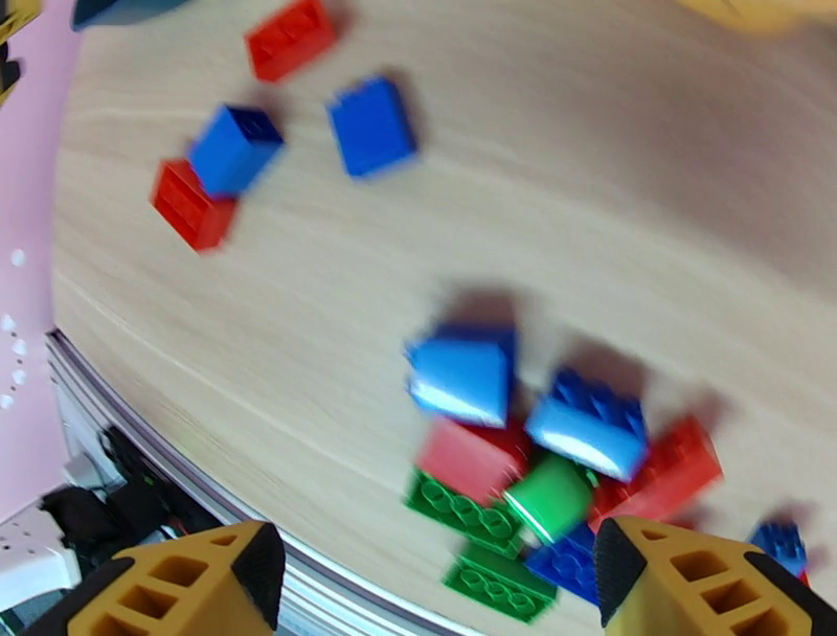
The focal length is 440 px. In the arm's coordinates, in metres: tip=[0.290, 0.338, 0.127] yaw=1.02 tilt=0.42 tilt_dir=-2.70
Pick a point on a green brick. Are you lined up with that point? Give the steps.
Green brick: at (553, 500)
Spot straight below the gripper: (530, 375)
Gap right in the image ≈ 0.020 m
Gap up in the image ≈ -0.048 m
Image right, in the arm's axes = (cos(yaw), sin(yaw)) = (cos(1.02), sin(1.02)) = (0.523, 0.852)
Image up, in the arm's axes = (-sin(yaw), cos(yaw)) = (-0.852, 0.523)
Move = gap right * image right + gap up * image up = 0.020 * (0.523, 0.852) + (-0.048) * (-0.852, 0.523) = (0.051, -0.008) m
Goal = tip + move = (0.290, 0.338) + (0.051, -0.008) = (0.341, 0.330) m
Distance to move = sqrt(0.051^2 + (-0.008)^2) = 0.052 m
Lined up (within 0.02 m)? 0.052 >= 0.02, so no
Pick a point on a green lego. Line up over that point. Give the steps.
Green lego: at (492, 528)
Spot straight below the gripper: (530, 375)
Gap right in the image ≈ -0.009 m
Gap up in the image ≈ -0.076 m
Image right, in the arm's axes = (cos(yaw), sin(yaw)) = (cos(1.02), sin(1.02)) = (0.523, 0.852)
Image up, in the arm's axes = (-sin(yaw), cos(yaw)) = (-0.852, 0.523)
Move = gap right * image right + gap up * image up = -0.009 * (0.523, 0.852) + (-0.076) * (-0.852, 0.523) = (0.060, -0.047) m
Goal = tip + move = (0.290, 0.338) + (0.060, -0.047) = (0.350, 0.291) m
Distance to move = sqrt(0.060^2 + (-0.047)^2) = 0.076 m
Lined up to begin with (within 0.02 m)? 0.076 >= 0.02, so no
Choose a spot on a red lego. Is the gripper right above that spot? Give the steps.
Red lego: at (294, 33)
Spot straight below the gripper: (530, 375)
Gap right in the image ≈ -0.108 m
Gap up in the image ≈ 0.167 m
Image right, in the arm's axes = (cos(yaw), sin(yaw)) = (cos(1.02), sin(1.02)) = (0.523, 0.852)
Image up, in the arm's axes = (-sin(yaw), cos(yaw)) = (-0.852, 0.523)
Move = gap right * image right + gap up * image up = -0.108 * (0.523, 0.852) + 0.167 * (-0.852, 0.523) = (-0.199, -0.005) m
Goal = tip + move = (0.290, 0.338) + (-0.199, -0.005) = (0.091, 0.333) m
Distance to move = sqrt((-0.199)^2 + (-0.005)^2) = 0.199 m
Lined up (within 0.02 m)? 0.199 >= 0.02, so no
